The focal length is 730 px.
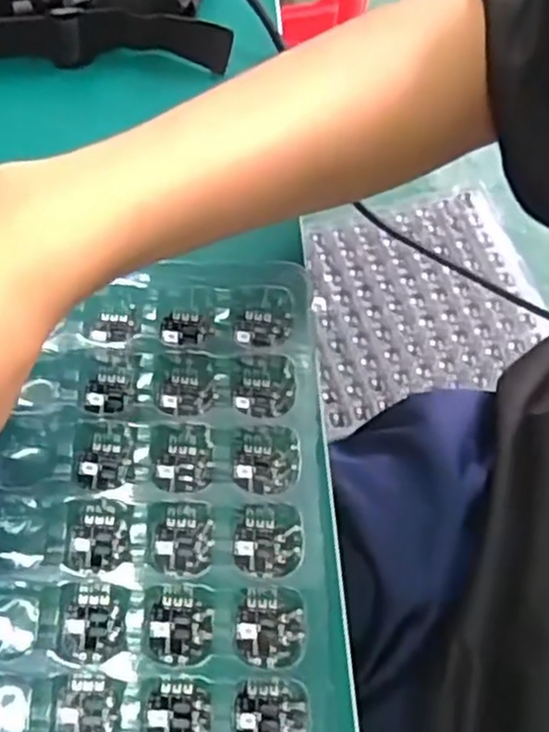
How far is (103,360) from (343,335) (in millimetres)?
638

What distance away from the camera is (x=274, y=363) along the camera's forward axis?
32.3cm

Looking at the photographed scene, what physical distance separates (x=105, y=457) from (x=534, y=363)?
254 millimetres

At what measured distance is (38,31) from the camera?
36.1 centimetres

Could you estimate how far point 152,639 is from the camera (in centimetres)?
26.9

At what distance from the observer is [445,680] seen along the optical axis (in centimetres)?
34.6

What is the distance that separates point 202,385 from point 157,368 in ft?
0.070

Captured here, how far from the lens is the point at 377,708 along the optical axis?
1.175 feet

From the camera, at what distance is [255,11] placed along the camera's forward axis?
38.9 centimetres

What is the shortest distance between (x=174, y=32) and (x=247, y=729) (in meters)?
0.326

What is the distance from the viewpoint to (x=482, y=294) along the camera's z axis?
3.164ft

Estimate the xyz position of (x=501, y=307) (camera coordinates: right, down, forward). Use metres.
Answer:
(0.277, -0.072, 0.960)

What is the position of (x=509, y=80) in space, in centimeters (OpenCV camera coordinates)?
(8.2, -10.2, 27.8)

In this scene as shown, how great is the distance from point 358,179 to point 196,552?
0.521 ft

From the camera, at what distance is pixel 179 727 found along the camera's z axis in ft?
0.853

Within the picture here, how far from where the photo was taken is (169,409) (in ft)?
1.007

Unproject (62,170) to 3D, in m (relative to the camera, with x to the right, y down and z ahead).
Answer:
(-0.066, -0.059, 0.217)

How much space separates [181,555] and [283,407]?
0.253 ft
